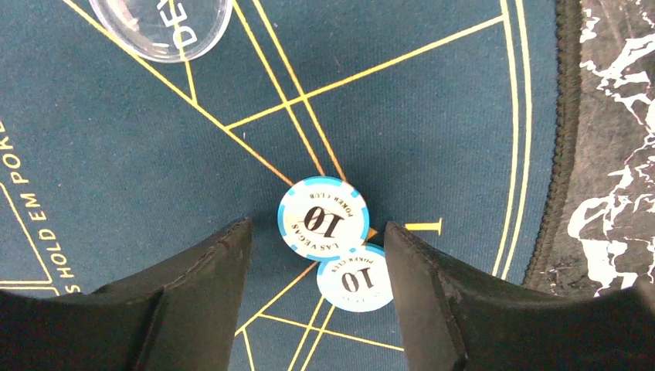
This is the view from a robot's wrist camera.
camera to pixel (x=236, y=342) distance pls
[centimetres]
Around 18.8 centimetres.

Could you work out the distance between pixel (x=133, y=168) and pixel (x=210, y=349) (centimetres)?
Looks like 8.9 centimetres.

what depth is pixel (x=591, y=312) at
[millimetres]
That's 40 millimetres.

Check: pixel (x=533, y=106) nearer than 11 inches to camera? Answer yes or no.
yes

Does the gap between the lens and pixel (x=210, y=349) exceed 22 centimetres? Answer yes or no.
no

